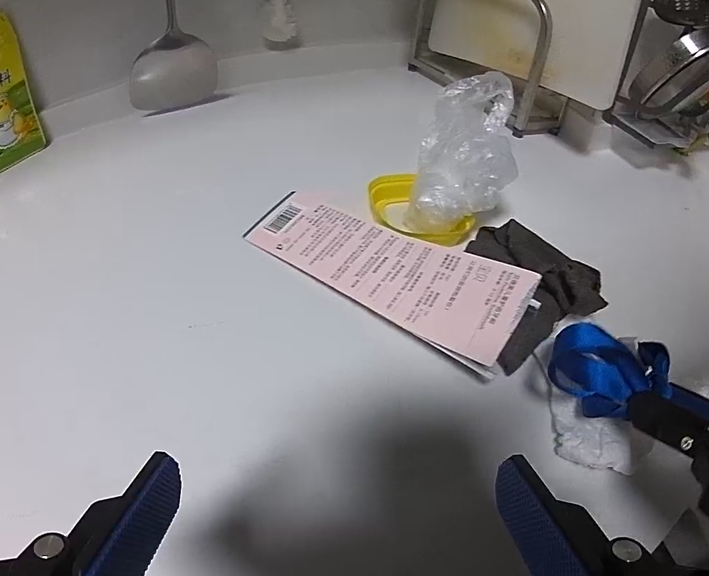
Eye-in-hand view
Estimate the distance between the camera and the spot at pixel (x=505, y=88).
About 280 mm
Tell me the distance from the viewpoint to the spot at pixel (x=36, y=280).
About 248 mm
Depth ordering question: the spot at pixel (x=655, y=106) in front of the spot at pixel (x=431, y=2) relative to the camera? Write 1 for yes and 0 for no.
1
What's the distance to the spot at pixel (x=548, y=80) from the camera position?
About 394 mm
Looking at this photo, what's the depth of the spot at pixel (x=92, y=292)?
About 245 mm
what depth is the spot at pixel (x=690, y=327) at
About 279 mm
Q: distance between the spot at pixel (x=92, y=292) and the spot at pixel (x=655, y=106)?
About 573 mm
